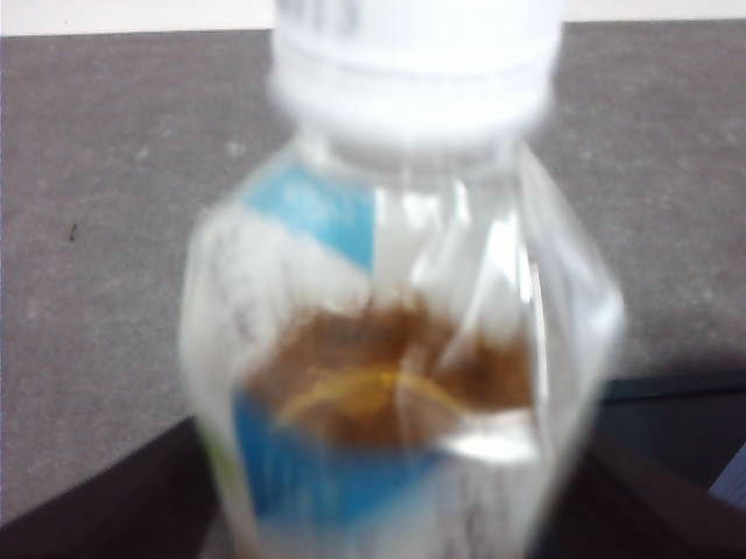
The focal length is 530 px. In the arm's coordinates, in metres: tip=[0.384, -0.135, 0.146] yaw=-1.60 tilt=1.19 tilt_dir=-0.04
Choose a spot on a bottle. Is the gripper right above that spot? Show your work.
Bottle: pixel (402, 303)
Going straight down, the gripper lands at: (383, 463)
Offset right in the image ~ 0.016 m
Offset up in the image ~ 0.166 m
Image right, in the arm's axes = (cos(yaw), sin(yaw)) = (cos(-1.60), sin(-1.60)) = (-0.029, -1.000)
Image up, in the arm's axes = (-sin(yaw), cos(yaw)) = (1.000, -0.029)
Move = offset right * image right + offset up * image up = 0.016 * (-0.029, -1.000) + 0.166 * (1.000, -0.029) = (0.166, -0.021) m
New position = tip + move = (0.384, -0.135) + (0.166, -0.021) = (0.550, -0.156) m
Length of the move = sqrt(0.166**2 + (-0.021)**2) = 0.167 m
Lined up (within 0.02 m)? 0.167 >= 0.02, so no
